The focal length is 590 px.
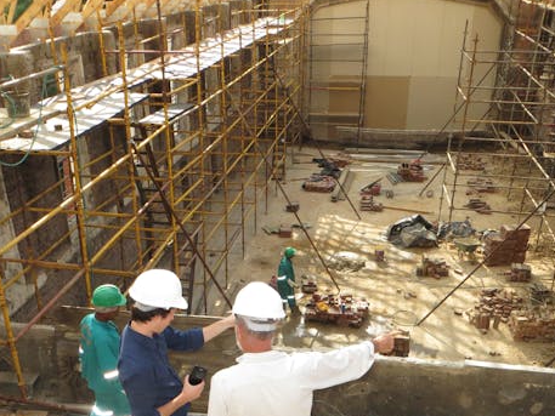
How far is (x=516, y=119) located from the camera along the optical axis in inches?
757

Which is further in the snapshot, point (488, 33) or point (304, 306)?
point (488, 33)

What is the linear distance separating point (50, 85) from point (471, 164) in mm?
13165

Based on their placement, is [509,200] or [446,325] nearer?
[446,325]

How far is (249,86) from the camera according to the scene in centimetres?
1803

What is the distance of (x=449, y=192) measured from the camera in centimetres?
1617

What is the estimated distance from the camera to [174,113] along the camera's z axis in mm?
8275

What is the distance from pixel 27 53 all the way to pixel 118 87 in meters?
1.32

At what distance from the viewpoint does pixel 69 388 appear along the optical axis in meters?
6.02

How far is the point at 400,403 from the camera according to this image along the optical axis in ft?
18.9

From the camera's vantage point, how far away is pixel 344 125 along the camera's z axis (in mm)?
20305

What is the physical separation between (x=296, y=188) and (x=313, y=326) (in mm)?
7143

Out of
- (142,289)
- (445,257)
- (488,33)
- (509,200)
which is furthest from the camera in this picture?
(488,33)

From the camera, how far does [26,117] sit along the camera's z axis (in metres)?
6.02

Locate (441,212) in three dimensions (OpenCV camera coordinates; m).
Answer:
(4.07, 0.12, 14.84)

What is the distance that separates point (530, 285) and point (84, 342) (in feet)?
31.0

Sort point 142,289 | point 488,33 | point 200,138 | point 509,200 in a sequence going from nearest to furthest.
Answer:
point 142,289, point 200,138, point 509,200, point 488,33

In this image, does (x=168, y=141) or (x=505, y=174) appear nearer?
(x=168, y=141)

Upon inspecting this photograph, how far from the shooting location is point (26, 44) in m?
8.15

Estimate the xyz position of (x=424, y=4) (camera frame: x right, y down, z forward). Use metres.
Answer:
(4.55, -6.34, 18.52)

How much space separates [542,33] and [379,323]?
38.9 feet

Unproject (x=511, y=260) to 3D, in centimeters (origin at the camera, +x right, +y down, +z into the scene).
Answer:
(473, 106, 1215)

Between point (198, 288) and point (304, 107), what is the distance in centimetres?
1097
